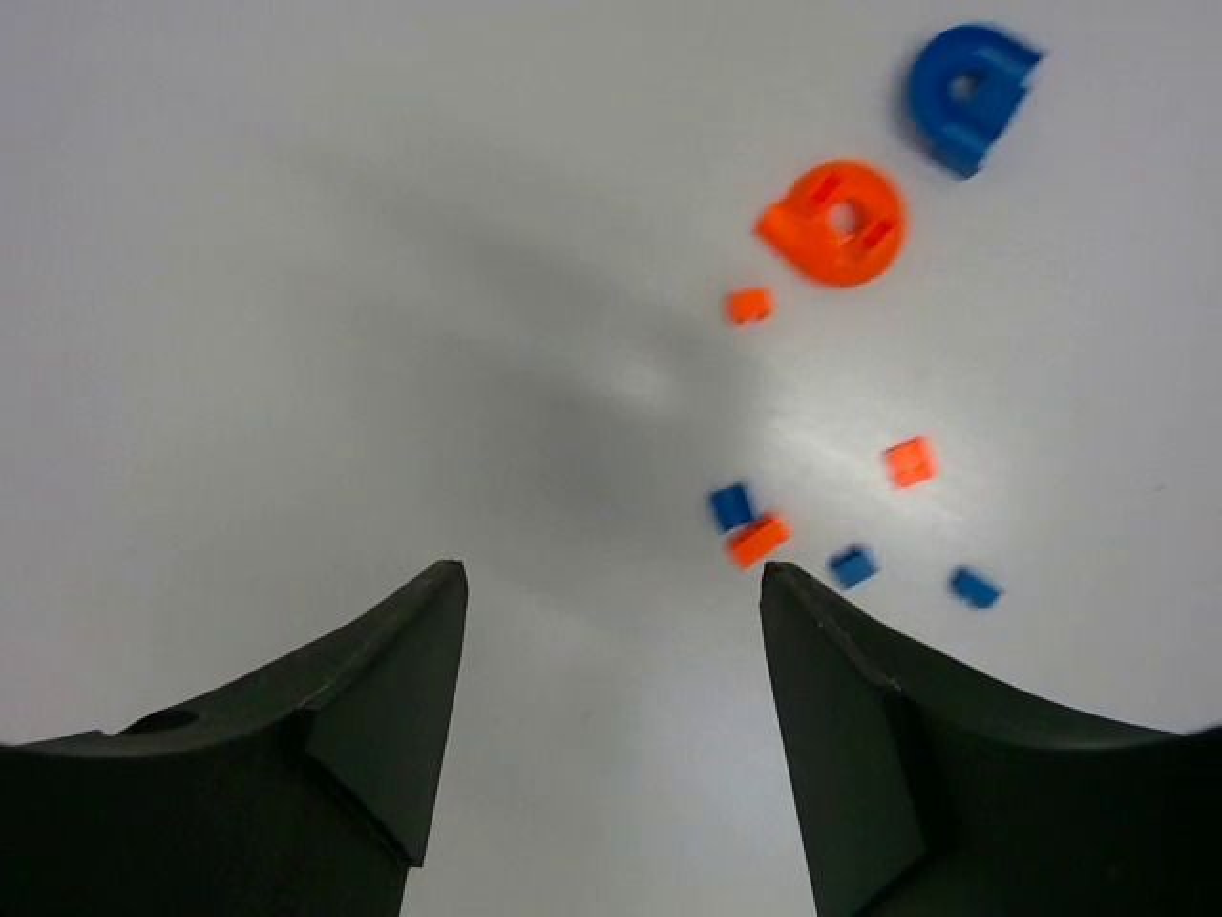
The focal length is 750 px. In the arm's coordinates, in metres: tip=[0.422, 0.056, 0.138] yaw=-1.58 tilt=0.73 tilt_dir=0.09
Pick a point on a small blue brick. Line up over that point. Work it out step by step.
Small blue brick: pixel (969, 583)
Spot straight below the gripper: (648, 470)
Offset right in the image: about 0.127 m
Offset up in the image: about -0.043 m
Image right, in the arm's axes = (cos(yaw), sin(yaw)) = (cos(-1.58), sin(-1.58)) = (-0.009, -1.000)
Image up, in the arm's axes = (-sin(yaw), cos(yaw)) = (1.000, -0.009)
Move = offset right * image right + offset up * image up = 0.127 * (-0.009, -1.000) + (-0.043) * (1.000, -0.009) = (-0.044, -0.127) m
Target = tip + move = (0.422, 0.056) + (-0.044, -0.127) = (0.378, -0.071) m
Distance to move = sqrt((-0.044)^2 + (-0.127)^2) = 0.134 m
Lined up already (within 0.02 m)? 0.134 >= 0.02, so no
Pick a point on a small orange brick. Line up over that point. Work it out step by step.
Small orange brick: pixel (909, 459)
Spot straight below the gripper: (648, 470)
Offset right in the image: about 0.103 m
Offset up in the image: about 0.006 m
Image right, in the arm's axes = (cos(yaw), sin(yaw)) = (cos(-1.58), sin(-1.58)) = (-0.009, -1.000)
Image up, in the arm's axes = (-sin(yaw), cos(yaw)) = (1.000, -0.009)
Move = offset right * image right + offset up * image up = 0.103 * (-0.009, -1.000) + 0.006 * (1.000, -0.009) = (0.005, -0.103) m
Target = tip + move = (0.422, 0.056) + (0.005, -0.103) = (0.427, -0.047) m
Distance to move = sqrt(0.005^2 + (-0.103)^2) = 0.103 m
Lined up already (within 0.02 m)? 0.103 >= 0.02, so no
